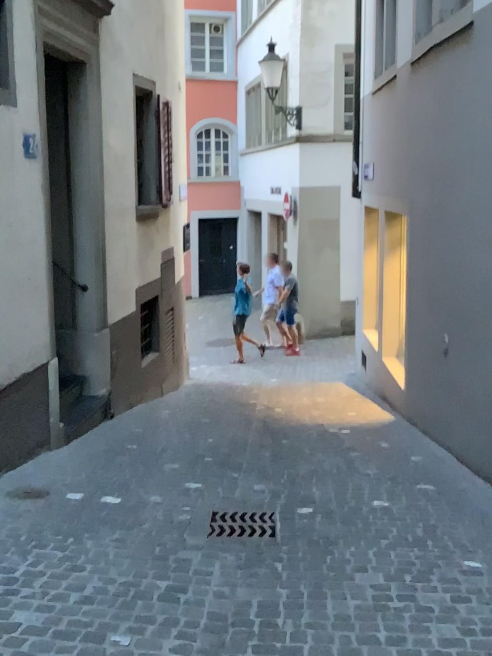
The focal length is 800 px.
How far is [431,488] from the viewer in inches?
196

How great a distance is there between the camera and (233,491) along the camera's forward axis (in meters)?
4.86

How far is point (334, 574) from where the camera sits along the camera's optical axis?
3.61 meters

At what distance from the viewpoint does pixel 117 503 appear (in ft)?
14.8

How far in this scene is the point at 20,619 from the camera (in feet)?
9.96

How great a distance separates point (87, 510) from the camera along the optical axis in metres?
4.34

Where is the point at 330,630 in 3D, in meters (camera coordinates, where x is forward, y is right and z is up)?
(3.06, 0.31, -1.12)

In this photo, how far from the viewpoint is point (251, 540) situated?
13.3ft

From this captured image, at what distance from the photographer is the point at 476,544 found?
4.04 meters

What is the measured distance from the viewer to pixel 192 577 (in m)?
3.54
